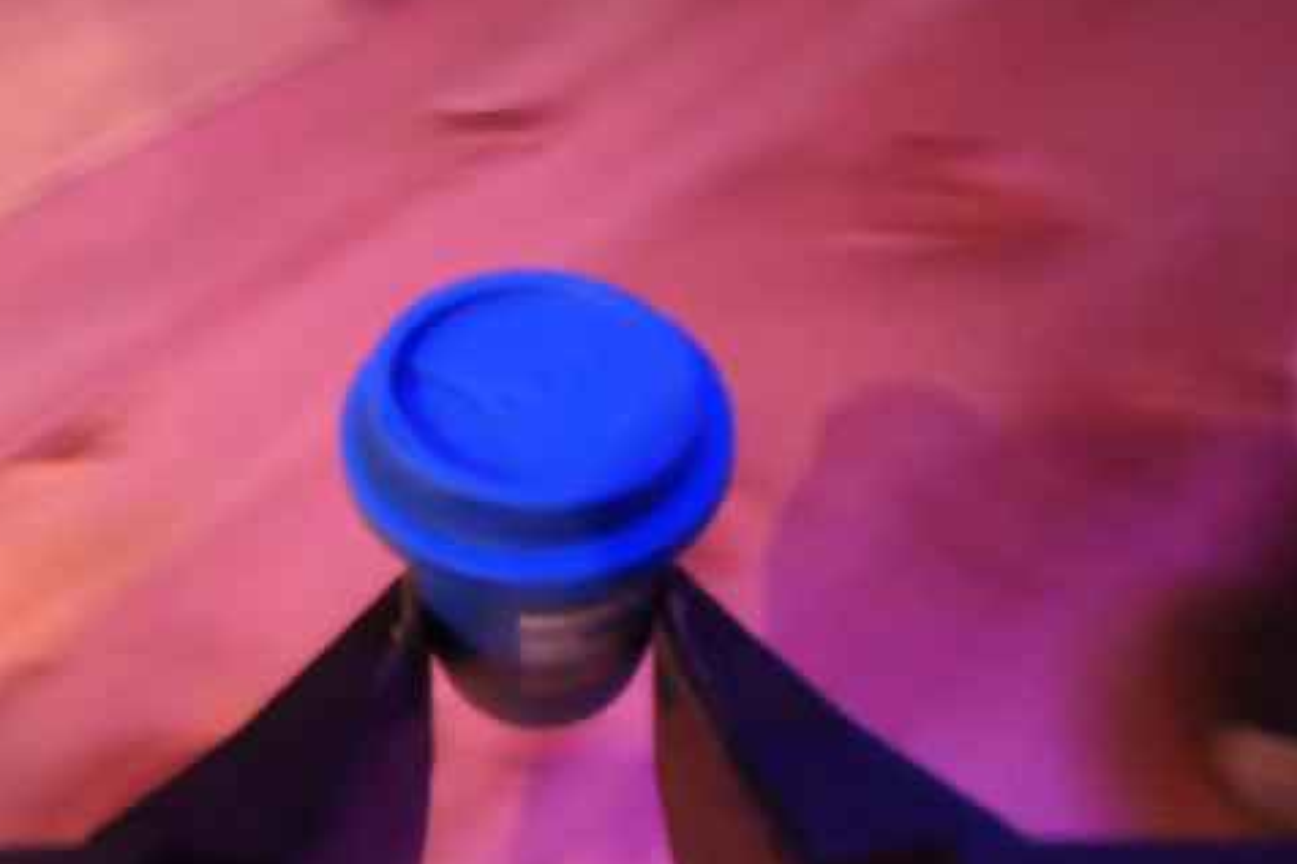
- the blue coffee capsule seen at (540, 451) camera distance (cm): 10.6
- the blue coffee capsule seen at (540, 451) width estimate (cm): 3.2
